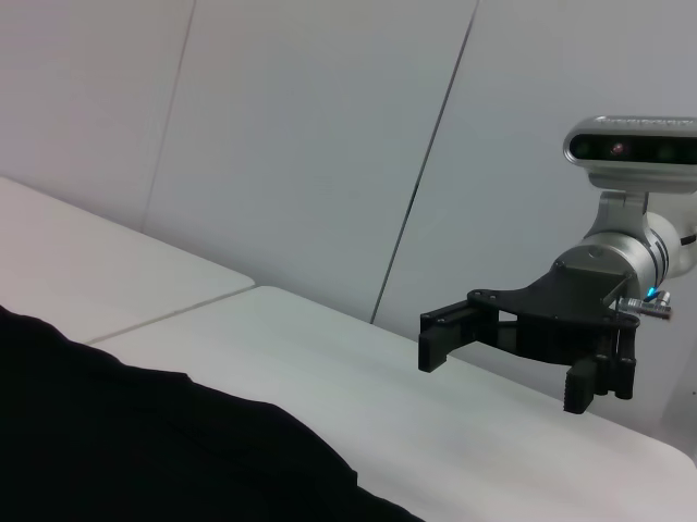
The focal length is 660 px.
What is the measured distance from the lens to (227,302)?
810 millimetres

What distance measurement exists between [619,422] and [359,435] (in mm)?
435

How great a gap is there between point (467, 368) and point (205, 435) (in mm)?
453

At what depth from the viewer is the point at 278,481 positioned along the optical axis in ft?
1.478

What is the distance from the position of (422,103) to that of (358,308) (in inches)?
11.45

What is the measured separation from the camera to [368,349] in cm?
80.7

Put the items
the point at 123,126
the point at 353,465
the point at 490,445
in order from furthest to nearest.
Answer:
the point at 123,126
the point at 490,445
the point at 353,465

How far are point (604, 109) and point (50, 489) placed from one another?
71.1cm

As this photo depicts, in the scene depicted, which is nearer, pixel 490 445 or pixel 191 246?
pixel 490 445

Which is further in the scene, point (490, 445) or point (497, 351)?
point (497, 351)

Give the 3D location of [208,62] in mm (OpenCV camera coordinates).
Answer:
(-185, -284, 933)

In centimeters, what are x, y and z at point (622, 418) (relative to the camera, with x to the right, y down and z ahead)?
(35.7, 19.5, 85.1)

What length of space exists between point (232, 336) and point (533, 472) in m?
0.329

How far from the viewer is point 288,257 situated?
0.950m

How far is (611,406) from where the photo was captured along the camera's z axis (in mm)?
851

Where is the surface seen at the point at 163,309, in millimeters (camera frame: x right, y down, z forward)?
(-193, 49, 726)

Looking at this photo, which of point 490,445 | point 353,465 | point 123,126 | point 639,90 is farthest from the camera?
point 123,126

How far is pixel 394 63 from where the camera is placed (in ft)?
2.825

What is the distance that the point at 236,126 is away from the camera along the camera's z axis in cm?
93.7

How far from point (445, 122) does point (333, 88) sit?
0.157 metres

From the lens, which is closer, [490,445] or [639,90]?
[490,445]

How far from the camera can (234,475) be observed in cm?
44.4

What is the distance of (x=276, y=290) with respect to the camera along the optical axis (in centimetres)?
92.3
